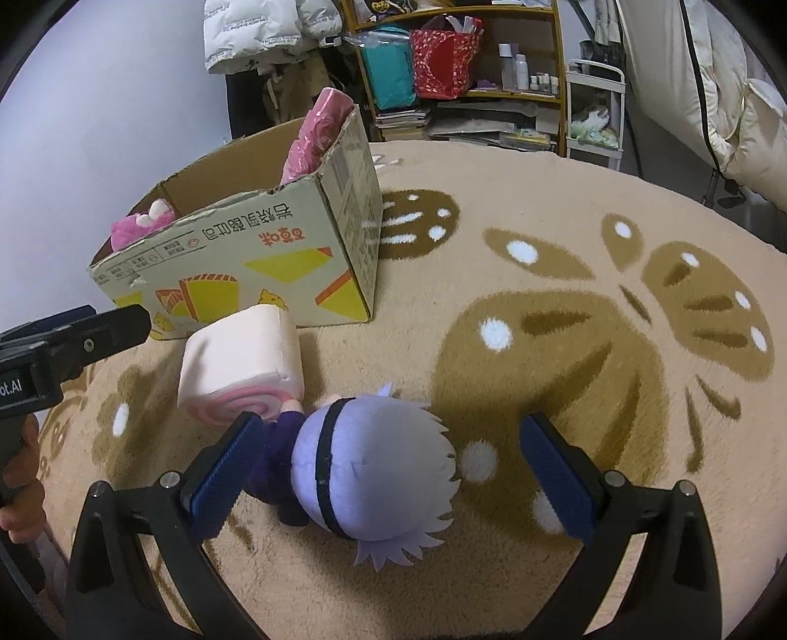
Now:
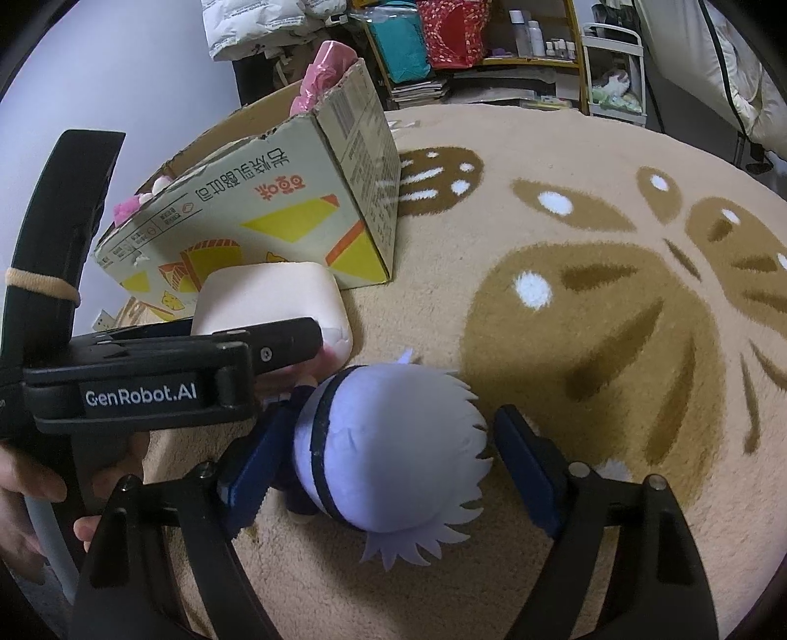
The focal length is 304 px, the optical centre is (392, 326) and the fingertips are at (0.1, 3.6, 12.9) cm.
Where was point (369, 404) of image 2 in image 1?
[367, 438]
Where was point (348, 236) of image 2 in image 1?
[337, 282]
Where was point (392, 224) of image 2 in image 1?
[373, 267]
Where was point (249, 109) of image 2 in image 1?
[246, 141]
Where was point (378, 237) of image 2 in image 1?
[362, 282]
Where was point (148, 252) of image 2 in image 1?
[147, 276]
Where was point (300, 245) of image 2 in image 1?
[293, 286]
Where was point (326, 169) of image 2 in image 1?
[324, 225]
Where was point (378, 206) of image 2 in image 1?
[364, 252]
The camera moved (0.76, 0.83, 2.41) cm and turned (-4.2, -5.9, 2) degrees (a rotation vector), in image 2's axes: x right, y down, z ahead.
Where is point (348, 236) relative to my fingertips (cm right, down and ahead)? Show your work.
Match in image 1: (337, 282)
Lens distortion: too large to triangulate
Depth ≈ 14.9 cm
Right of the camera ≈ -2.2 cm
Down from the camera ≈ -4.6 cm
From the fingertips = (right, down, depth) - fingertips = (-2.2, -4.6, 14.9) - (0.1, 3.6, 12.9) = (-2.3, -8.2, 2.0) cm
Is that point where the fingertips would close? no
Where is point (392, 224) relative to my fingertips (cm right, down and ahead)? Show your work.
Match in image 1: (373, 267)
Lens distortion: too large to triangulate
Depth ≈ 19.2 cm
Right of the camera ≈ 0.0 cm
Down from the camera ≈ -6.7 cm
From the fingertips = (right, down, depth) - fingertips = (0.0, -6.7, 19.2) - (0.1, 3.6, 12.9) = (-0.1, -10.3, 6.3) cm
Is that point where the fingertips would close? no
